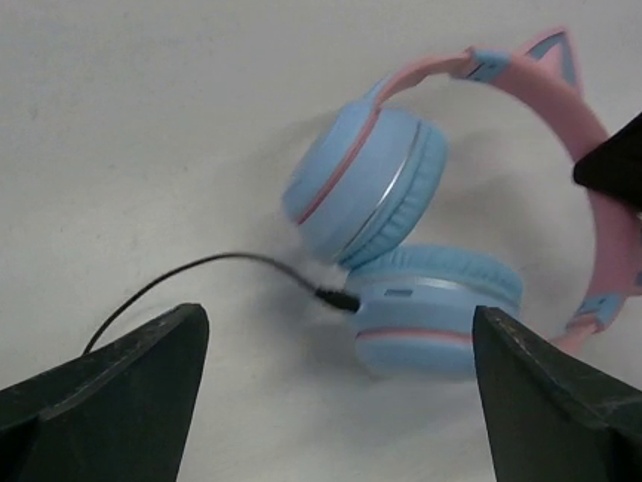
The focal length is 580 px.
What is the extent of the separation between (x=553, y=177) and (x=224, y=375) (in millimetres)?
290

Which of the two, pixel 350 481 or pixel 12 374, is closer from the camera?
pixel 12 374

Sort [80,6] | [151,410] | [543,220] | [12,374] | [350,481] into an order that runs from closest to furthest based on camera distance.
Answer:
[151,410], [12,374], [350,481], [80,6], [543,220]

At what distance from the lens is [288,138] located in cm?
38.7

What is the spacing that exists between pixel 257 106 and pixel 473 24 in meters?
0.212

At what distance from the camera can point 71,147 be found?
0.344 meters

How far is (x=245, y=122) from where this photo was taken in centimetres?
38.3

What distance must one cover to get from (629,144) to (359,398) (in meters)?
0.207

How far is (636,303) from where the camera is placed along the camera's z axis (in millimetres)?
417

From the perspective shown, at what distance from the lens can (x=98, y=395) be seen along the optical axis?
0.093 m

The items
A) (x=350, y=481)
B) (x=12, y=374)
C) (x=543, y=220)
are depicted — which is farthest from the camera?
(x=543, y=220)

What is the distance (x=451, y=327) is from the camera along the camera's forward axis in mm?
250

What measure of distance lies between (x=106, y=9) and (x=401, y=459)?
33.5cm

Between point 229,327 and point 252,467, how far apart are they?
0.076 meters

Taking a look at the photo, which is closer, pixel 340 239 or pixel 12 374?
pixel 340 239

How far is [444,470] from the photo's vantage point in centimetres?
33.1

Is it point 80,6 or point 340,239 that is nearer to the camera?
point 340,239

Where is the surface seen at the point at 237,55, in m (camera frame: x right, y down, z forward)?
(-0.056, -0.126, 0.401)

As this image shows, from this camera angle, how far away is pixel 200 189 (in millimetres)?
357

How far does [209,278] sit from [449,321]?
0.148 m

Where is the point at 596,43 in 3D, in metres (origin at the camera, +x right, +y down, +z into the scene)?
(0.253, -0.181, 0.519)

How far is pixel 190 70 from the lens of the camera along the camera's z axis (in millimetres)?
386

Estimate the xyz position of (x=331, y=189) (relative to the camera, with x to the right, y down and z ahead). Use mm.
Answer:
(5, -23, 261)
